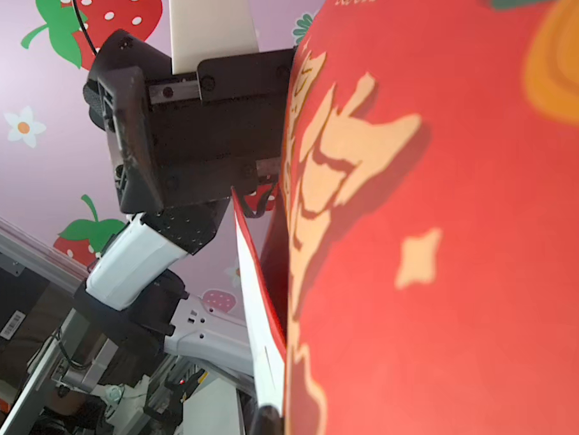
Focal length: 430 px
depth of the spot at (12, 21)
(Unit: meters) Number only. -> 0.643
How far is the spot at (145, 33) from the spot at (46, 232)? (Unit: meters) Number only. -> 0.376
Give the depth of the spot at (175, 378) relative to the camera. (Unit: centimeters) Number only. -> 133.8
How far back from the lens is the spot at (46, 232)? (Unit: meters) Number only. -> 0.769
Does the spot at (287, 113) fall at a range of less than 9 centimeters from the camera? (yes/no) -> no
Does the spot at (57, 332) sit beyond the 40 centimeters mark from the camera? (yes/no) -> yes
